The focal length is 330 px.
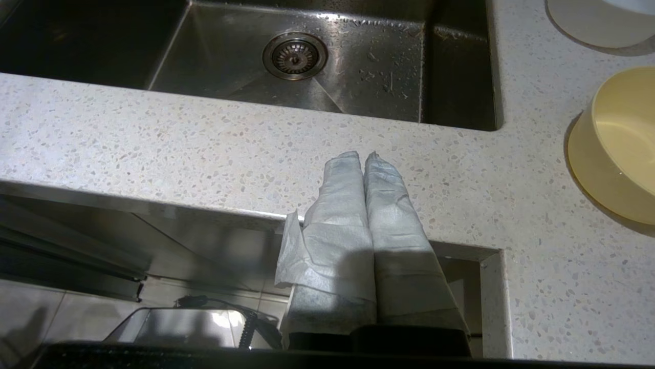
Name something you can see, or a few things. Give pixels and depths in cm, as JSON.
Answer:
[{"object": "yellow bowl", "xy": [616, 143], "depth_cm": 28.0}]

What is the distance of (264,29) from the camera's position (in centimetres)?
66.7

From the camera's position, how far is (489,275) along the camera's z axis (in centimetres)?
23.9

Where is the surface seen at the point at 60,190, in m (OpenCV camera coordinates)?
(-0.211, 0.004, 0.258)

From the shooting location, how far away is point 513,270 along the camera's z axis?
8.92 inches

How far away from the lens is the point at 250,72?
62.0 cm

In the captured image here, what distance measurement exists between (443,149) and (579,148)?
0.10 meters

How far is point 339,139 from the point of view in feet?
0.90

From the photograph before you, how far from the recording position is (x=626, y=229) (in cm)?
24.3

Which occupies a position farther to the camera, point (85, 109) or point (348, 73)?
point (348, 73)

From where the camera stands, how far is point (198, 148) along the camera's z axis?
268 millimetres

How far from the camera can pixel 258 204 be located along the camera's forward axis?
9.80 inches

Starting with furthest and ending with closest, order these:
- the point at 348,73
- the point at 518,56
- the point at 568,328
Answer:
the point at 348,73 → the point at 518,56 → the point at 568,328

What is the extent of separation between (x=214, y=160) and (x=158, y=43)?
48.6 centimetres

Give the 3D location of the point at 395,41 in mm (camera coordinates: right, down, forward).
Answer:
(133, -287, 659)

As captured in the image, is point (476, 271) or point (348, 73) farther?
point (348, 73)

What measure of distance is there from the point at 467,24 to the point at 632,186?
0.982 ft

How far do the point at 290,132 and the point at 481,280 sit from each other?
0.625ft
